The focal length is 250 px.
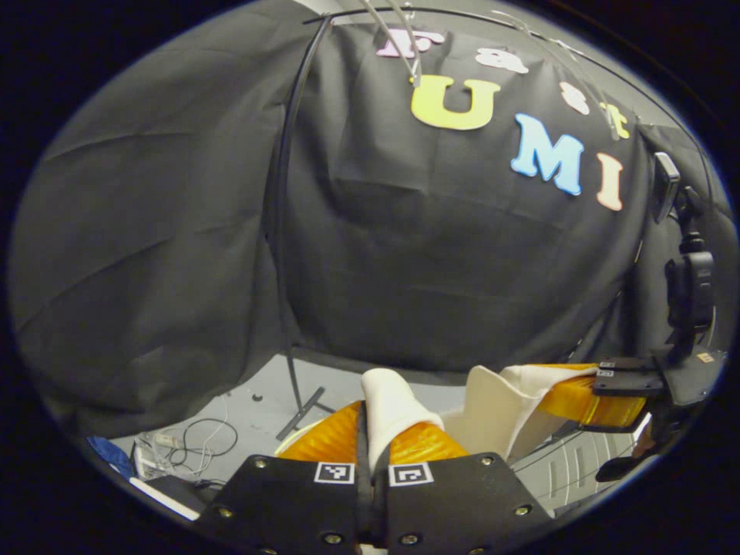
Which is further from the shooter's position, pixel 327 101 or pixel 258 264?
pixel 258 264

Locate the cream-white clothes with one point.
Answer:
[392,405]

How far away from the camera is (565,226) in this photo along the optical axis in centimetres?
71.8

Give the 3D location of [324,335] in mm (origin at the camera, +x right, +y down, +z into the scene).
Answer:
(-219, 320, 1151)

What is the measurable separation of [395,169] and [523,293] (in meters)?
0.745

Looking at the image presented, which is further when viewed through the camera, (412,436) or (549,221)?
(549,221)

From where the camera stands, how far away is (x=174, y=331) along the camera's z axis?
67.3 cm

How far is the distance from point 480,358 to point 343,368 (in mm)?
695

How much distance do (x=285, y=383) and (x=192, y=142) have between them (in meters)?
1.229

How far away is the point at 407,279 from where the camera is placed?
93.1 centimetres

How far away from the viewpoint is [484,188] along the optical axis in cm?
73.4

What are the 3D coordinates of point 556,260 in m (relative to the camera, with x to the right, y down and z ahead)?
(0.748, -0.081, 0.786)

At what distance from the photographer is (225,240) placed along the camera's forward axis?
77.0cm

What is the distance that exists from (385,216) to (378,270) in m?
0.230

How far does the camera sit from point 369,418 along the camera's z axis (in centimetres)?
11.1

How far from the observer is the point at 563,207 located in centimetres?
68.8

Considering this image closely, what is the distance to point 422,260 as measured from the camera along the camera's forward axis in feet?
2.905
